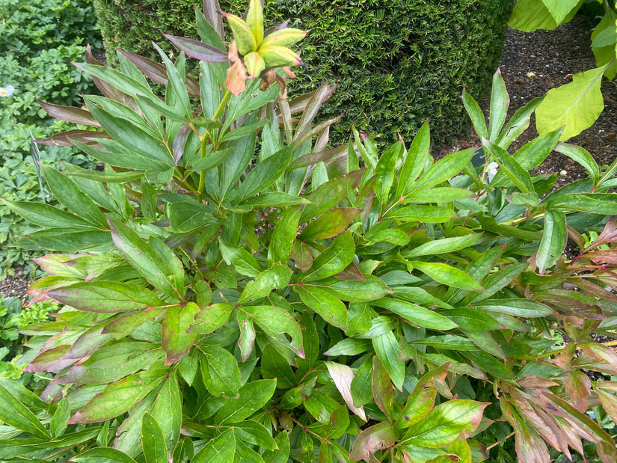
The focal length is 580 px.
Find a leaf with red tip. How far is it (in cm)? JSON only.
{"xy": [119, 396], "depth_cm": 47.5}
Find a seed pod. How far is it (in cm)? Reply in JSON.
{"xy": [284, 37], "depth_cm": 39.1}
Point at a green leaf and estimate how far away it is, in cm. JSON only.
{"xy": [105, 296], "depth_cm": 45.7}
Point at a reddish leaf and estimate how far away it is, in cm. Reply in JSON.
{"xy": [69, 114], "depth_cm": 64.3}
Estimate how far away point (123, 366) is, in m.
0.48
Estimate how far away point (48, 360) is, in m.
0.56
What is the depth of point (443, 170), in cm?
57.1
